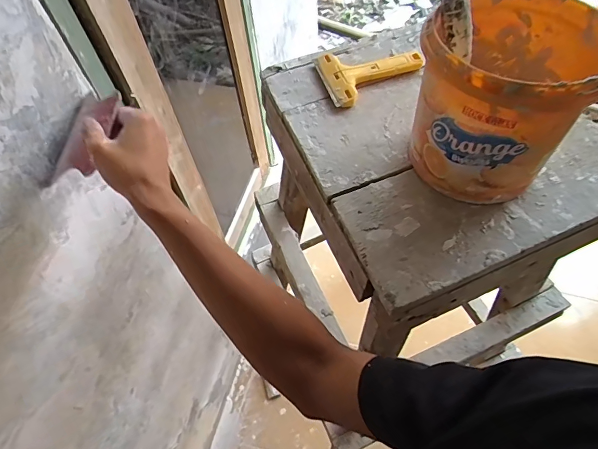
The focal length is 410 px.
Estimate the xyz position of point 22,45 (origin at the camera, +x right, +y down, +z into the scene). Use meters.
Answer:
(-0.275, -0.177, 0.402)

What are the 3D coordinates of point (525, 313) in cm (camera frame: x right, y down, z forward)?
(39.1, 15.3, 70.7)

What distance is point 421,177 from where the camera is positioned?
46.2 centimetres

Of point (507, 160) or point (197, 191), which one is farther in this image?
point (197, 191)

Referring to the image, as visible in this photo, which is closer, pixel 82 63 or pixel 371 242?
pixel 371 242

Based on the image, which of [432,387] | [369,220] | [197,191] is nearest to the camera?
[432,387]

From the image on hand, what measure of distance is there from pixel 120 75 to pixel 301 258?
0.435m

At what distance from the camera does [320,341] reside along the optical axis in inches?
15.46

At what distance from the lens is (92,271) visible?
59.1cm

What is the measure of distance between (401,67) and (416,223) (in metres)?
0.243

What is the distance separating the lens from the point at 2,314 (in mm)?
463

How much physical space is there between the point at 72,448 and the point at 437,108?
2.299 feet

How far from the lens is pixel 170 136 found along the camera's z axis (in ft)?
2.261

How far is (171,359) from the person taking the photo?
2.978ft

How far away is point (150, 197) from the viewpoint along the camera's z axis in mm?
393

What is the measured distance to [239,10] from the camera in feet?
2.678

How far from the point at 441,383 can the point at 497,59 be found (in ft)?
1.155

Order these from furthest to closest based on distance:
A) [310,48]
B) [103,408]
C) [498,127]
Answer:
[310,48] → [103,408] → [498,127]

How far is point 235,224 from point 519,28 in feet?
2.717

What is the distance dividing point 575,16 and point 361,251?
298 mm

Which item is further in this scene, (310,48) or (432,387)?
(310,48)

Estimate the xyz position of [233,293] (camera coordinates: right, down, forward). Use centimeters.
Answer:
(-6.4, 6.6, 40.2)

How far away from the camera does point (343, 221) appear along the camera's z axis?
0.444 m
